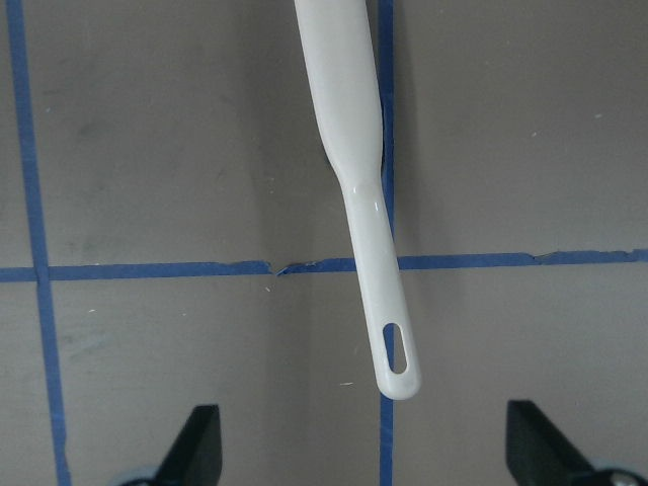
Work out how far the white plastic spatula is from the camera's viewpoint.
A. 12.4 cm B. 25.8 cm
B.

